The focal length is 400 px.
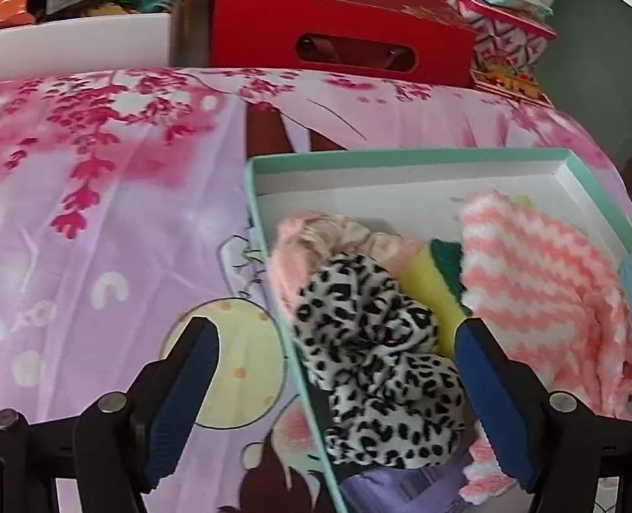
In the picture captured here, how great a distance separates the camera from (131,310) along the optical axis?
0.183 m

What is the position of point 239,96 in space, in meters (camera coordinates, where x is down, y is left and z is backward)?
(-0.125, 0.062, -0.290)

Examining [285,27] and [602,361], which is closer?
[602,361]

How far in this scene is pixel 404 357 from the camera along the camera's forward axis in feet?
0.470

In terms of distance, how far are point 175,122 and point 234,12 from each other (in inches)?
6.70

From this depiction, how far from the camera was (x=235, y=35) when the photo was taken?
355mm

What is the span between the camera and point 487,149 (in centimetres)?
27.1

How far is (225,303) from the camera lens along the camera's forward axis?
0.199 meters

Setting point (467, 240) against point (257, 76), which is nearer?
point (467, 240)

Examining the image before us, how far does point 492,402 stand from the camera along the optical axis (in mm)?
80

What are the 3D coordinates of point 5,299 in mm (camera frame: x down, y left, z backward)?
(27, 167, -164)

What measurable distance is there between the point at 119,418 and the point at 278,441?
0.110 meters

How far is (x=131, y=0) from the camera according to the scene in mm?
380

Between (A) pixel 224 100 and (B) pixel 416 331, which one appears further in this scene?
(A) pixel 224 100

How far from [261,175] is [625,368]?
22.8 cm

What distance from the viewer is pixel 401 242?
20.0 centimetres

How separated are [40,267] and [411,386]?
195mm

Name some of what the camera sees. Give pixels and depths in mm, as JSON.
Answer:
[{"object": "red carton", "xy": [336, 17], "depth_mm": 373}, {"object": "pink flowered bedsheet", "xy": [15, 229], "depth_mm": 186}, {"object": "yellow-green sponge", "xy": [433, 287], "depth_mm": 162}, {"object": "pink-and-white striped cloth", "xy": [535, 281], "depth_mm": 168}, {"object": "leopard-print cloth", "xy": [381, 358], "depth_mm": 148}]
